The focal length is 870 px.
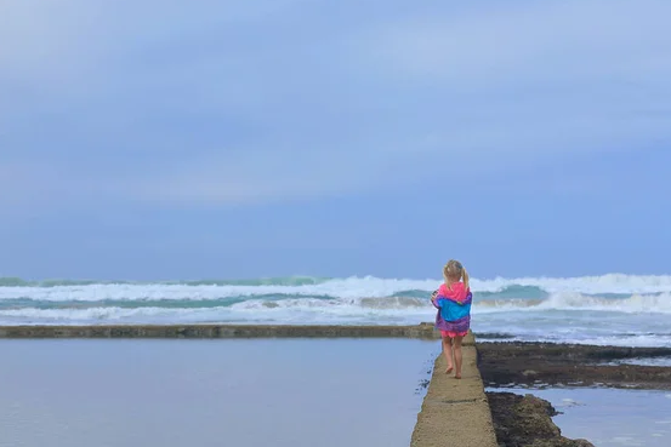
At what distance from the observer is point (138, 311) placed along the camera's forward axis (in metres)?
24.1

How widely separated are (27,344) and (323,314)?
11.1m

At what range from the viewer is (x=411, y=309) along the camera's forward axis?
25.6 m

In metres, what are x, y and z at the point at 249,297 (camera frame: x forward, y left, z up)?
(31.03, 3.09, -2.65)

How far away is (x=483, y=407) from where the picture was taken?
546 cm

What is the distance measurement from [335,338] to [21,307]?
689 inches

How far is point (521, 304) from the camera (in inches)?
1133

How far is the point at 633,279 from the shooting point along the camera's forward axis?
35901mm

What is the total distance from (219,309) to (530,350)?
15756 mm

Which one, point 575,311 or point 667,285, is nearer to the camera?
point 575,311

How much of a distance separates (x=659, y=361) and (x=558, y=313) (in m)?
13.5

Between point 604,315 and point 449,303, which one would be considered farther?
point 604,315

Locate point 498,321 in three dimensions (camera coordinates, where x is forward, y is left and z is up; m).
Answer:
(21.02, -3.94, -2.39)

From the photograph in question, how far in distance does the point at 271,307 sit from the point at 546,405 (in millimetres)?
19937

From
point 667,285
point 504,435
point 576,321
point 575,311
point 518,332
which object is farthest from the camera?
point 667,285

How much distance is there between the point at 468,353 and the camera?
8.84 m

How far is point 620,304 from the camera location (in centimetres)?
2822

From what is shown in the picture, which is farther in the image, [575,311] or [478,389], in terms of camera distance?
[575,311]

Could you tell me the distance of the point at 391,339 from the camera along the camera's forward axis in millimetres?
13848

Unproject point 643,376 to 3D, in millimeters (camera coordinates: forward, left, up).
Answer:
(9148, -3255, -1615)

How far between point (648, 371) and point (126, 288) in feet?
89.9

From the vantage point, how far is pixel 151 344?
12.7 m

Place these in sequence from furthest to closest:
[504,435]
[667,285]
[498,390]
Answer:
[667,285] → [498,390] → [504,435]
